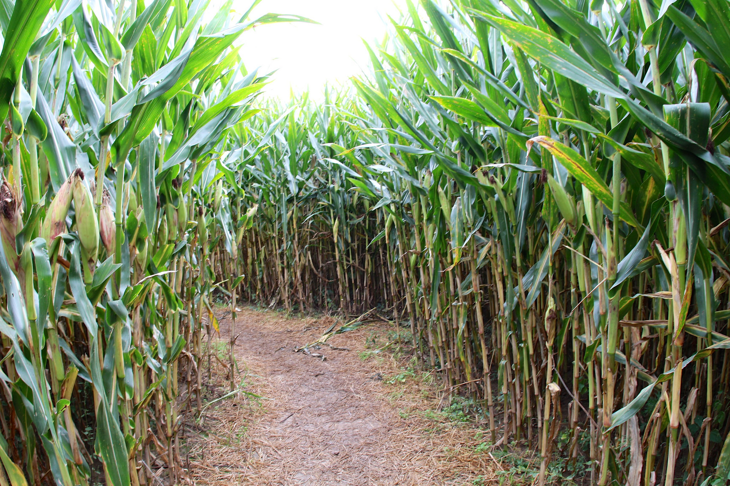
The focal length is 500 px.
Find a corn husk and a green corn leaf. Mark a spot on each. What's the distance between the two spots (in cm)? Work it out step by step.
Corn husk: at (85, 226), depth ≈ 124.9 cm
Green corn leaf: at (585, 174), depth ≈ 129.5 cm
Difference across the image ≈ 128.2 cm
Depth difference = 129.5 - 124.9 = 4.6 cm
Straight-line distance = √(difference across the image² + depth difference²) = √(128.2² + 4.6²) = 128.3 cm
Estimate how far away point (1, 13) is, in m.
1.223
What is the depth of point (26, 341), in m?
1.152
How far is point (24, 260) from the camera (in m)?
1.157
